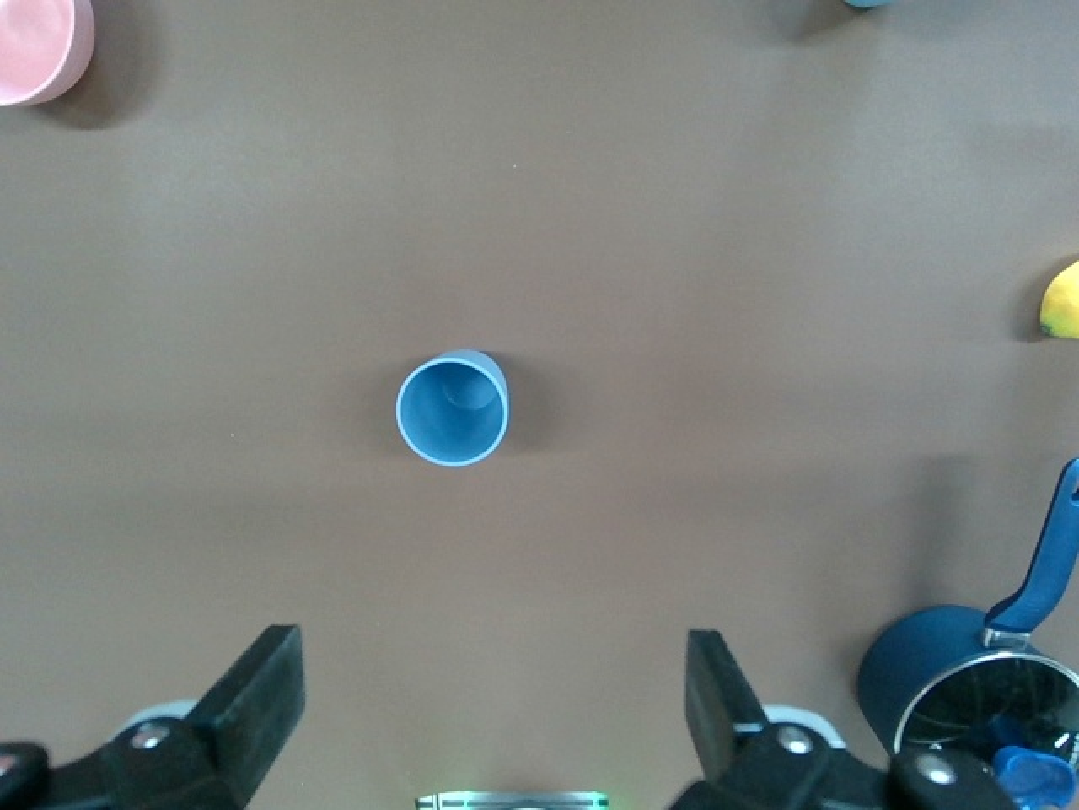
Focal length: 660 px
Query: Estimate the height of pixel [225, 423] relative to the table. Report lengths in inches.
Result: 0.0 inches
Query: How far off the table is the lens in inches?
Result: 21.4 inches
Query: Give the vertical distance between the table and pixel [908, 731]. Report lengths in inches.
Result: 3.1 inches
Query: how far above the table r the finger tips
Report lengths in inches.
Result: 15.8 inches
